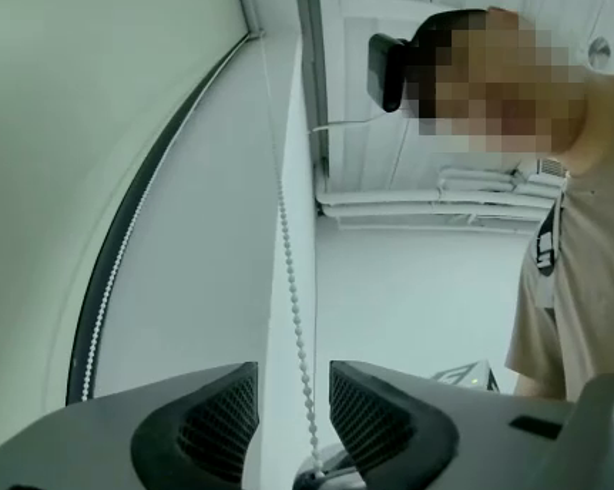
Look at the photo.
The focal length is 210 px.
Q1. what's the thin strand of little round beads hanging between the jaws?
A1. A beaded pull chain.

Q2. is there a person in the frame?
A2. Yes, on the right side.

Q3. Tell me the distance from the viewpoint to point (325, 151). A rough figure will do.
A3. Approximately 176 cm.

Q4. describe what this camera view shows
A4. Two dark-padded gripper jaws in front of a hanging beaded chain, with a pale panel on the left and a person with a blurred face and a head-worn device on the right.

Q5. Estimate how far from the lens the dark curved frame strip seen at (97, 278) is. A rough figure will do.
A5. The dark curved frame strip seen at (97, 278) sits about 21 cm away.

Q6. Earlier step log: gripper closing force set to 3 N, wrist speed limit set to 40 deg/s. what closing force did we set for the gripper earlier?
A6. The gripper closing force was set to 3 N.

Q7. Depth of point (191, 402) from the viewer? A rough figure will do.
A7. 7 cm from the camera.

